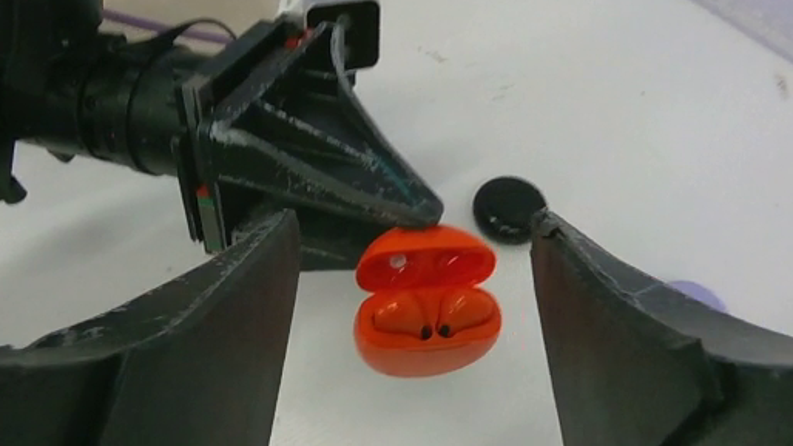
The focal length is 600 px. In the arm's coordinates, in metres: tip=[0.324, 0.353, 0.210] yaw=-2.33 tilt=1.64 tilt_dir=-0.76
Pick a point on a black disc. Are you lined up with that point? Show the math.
Black disc: at (506, 202)
Spot straight below the gripper: (401, 347)
Gap right in the image ≈ 0.070 m
Gap up in the image ≈ 0.150 m
Image right, in the arm's axes = (cos(yaw), sin(yaw)) = (cos(-2.33), sin(-2.33)) = (-0.688, -0.725)
Image up, in the arm's axes = (-sin(yaw), cos(yaw)) = (0.725, -0.688)
Move = gap right * image right + gap up * image up = 0.070 * (-0.688, -0.725) + 0.150 * (0.725, -0.688) = (0.061, -0.154) m
Target = tip + move = (0.324, 0.353) + (0.061, -0.154) = (0.385, 0.199) m
Length of the move = sqrt(0.061^2 + (-0.154)^2) = 0.166 m
Lined up (within 0.02 m)? 0.166 >= 0.02, so no
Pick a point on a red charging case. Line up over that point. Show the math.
Red charging case: at (428, 323)
Spot straight below the gripper: (401, 347)
Gap right in the image ≈ 0.009 m
Gap up in the image ≈ 0.008 m
Image right, in the arm's axes = (cos(yaw), sin(yaw)) = (cos(-2.33), sin(-2.33)) = (-0.688, -0.725)
Image up, in the arm's axes = (-sin(yaw), cos(yaw)) = (0.725, -0.688)
Move = gap right * image right + gap up * image up = 0.009 * (-0.688, -0.725) + 0.008 * (0.725, -0.688) = (0.000, -0.012) m
Target = tip + move = (0.324, 0.353) + (0.000, -0.012) = (0.324, 0.341) m
Length of the move = sqrt(0.000^2 + (-0.012)^2) = 0.012 m
Lined up before moving (within 0.02 m)? 0.012 < 0.02, so yes
